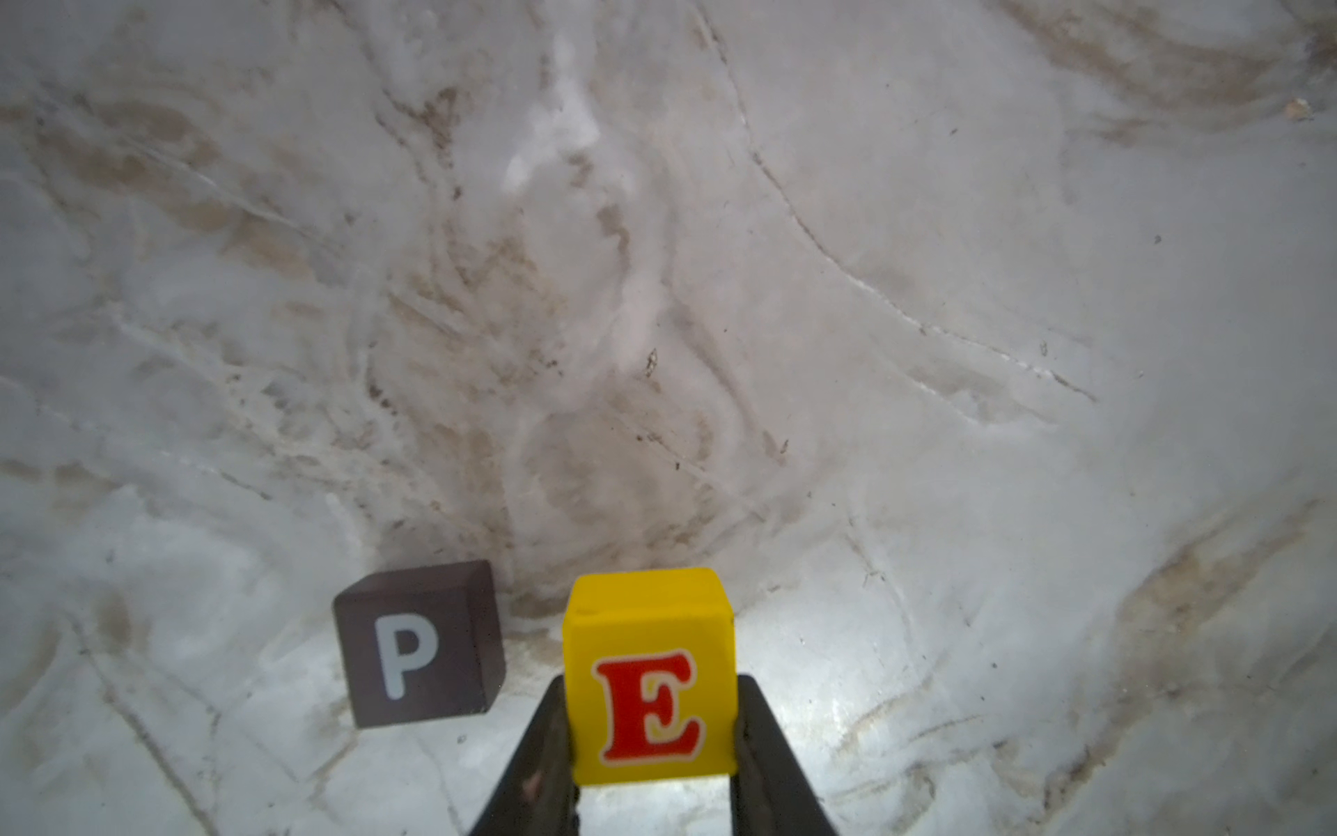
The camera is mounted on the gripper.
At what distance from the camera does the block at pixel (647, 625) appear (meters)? 0.077 meters
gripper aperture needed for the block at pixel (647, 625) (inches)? 1.1 inches
